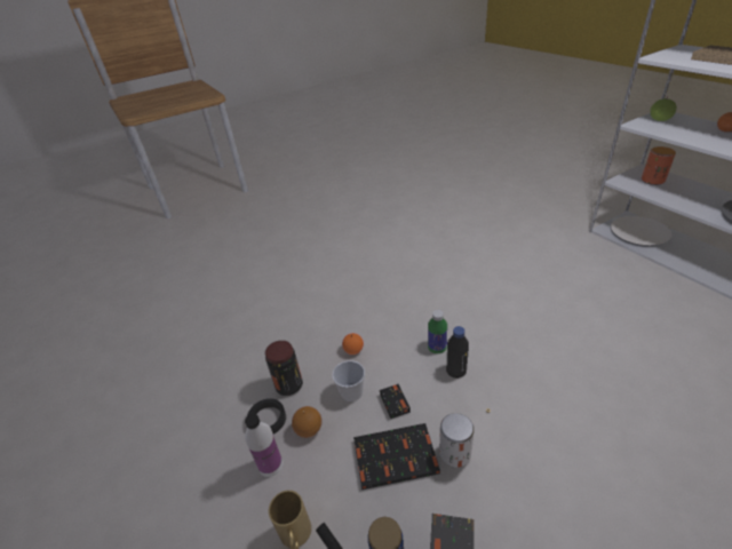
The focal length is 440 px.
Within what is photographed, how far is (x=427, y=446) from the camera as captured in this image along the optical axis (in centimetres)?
104.2

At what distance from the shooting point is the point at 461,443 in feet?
3.102

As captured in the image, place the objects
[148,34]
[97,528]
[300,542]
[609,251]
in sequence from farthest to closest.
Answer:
[148,34], [609,251], [97,528], [300,542]

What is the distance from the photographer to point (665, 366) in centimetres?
118.0

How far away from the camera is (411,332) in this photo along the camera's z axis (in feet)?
4.451

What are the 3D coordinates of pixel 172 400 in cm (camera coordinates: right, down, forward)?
(-53.9, 35.2, 122.9)

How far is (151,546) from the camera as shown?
3.067 ft

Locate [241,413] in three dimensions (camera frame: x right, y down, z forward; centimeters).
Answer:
(-33.1, 37.0, 117.7)

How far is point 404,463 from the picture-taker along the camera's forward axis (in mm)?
1014

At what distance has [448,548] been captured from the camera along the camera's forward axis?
71.8 centimetres

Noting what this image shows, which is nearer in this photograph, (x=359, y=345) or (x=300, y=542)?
(x=300, y=542)

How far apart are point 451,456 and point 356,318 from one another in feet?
1.831

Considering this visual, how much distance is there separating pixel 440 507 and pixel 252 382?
0.605m

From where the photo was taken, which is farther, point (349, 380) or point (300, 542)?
point (349, 380)

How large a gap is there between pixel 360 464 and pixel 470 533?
0.343 meters

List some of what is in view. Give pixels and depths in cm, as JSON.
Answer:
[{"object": "box", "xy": [395, 400], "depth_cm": 114.1}, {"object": "book", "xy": [395, 456], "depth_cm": 102.9}, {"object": "can", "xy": [456, 439], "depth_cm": 94.7}, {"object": "bottle", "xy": [458, 353], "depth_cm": 114.5}]

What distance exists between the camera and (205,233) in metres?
1.917

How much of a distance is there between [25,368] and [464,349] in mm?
1337
